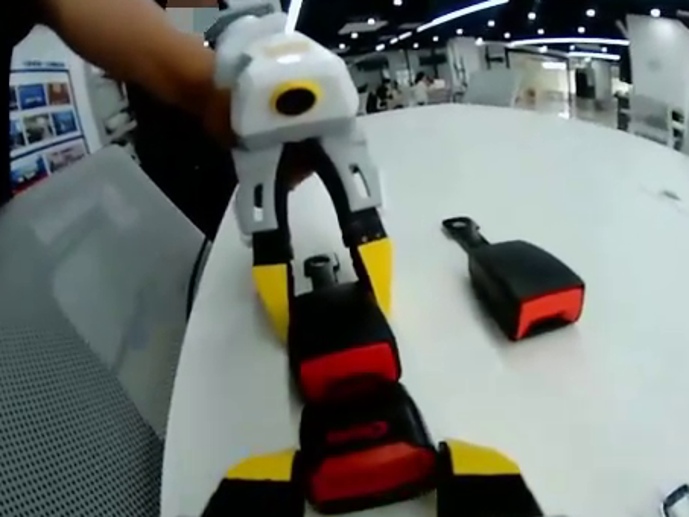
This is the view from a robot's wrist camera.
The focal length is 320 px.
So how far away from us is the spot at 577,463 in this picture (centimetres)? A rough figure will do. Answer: 9 cm
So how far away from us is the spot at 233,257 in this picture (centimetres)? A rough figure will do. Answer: 33 cm
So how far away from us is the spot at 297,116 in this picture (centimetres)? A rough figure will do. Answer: 18 cm
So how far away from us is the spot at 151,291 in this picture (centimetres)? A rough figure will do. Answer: 26 cm
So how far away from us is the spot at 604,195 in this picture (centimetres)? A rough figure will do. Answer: 30 cm
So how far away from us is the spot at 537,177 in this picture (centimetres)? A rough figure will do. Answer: 37 cm
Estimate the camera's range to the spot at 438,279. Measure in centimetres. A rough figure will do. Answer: 22 cm
